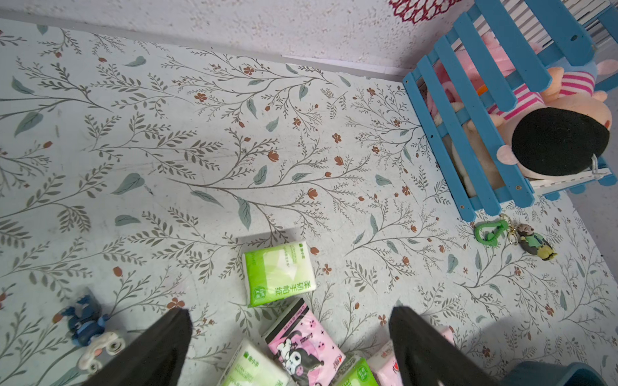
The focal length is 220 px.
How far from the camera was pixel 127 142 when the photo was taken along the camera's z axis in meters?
0.258

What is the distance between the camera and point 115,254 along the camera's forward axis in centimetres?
21.7

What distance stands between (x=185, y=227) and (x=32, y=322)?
0.454ft

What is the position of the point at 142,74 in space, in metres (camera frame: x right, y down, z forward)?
(-0.231, -0.154, 0.295)

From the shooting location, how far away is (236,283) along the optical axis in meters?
0.252

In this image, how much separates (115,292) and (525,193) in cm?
51.6

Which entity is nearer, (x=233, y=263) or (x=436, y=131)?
(x=233, y=263)

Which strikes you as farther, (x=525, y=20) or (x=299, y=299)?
(x=525, y=20)

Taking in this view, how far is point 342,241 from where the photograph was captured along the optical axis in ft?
1.036

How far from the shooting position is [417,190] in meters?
0.401

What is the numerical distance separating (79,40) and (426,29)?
0.584 meters

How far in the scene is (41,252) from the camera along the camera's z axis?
196mm

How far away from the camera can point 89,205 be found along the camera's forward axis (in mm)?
223

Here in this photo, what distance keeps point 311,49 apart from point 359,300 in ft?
1.396

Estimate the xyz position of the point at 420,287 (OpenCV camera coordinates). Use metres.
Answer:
(0.160, 0.129, 0.334)

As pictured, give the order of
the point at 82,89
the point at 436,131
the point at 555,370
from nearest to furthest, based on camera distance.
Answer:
the point at 82,89
the point at 555,370
the point at 436,131

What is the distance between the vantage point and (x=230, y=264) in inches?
10.05

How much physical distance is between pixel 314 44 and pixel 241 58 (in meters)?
0.152

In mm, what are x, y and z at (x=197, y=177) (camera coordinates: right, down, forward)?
(-141, -18, 274)

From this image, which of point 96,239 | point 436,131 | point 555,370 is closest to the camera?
point 96,239

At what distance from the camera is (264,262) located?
242 mm

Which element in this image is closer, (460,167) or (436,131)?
(460,167)

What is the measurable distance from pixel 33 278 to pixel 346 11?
52.7cm
